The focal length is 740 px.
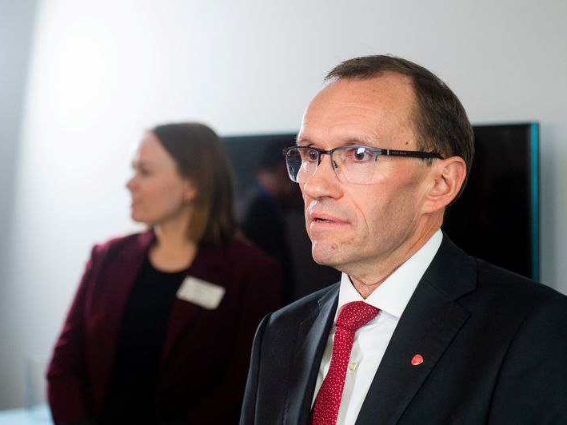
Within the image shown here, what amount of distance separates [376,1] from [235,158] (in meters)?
0.90

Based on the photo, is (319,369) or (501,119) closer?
(319,369)

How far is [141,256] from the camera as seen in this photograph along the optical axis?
299cm

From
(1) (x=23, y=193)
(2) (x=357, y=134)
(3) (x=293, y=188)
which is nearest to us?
(2) (x=357, y=134)

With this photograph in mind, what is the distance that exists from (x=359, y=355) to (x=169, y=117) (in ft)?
9.51

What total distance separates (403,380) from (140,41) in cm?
343

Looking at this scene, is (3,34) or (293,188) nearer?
(293,188)

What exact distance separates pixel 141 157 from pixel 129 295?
1.85ft

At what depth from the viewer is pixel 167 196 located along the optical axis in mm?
2976

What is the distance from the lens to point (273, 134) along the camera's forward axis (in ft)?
10.2

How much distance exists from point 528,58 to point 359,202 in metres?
1.34

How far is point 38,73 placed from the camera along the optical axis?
5090 mm

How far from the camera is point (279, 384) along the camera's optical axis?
4.98 feet

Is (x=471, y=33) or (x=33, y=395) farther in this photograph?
(x=33, y=395)

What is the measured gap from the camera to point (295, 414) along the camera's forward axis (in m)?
1.44

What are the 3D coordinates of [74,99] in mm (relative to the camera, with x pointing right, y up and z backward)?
(-1340, 727, -4755)

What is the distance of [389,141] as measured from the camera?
1.43m

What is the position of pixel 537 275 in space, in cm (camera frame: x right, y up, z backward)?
(82, -20, -236)

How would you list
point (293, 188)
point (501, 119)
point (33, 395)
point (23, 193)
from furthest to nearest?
point (23, 193) > point (33, 395) > point (293, 188) > point (501, 119)

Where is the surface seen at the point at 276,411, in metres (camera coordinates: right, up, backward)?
(-0.01, -0.40, -1.48)

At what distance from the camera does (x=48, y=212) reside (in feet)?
16.1

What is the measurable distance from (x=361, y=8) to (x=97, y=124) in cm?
214

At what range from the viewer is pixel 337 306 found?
155cm
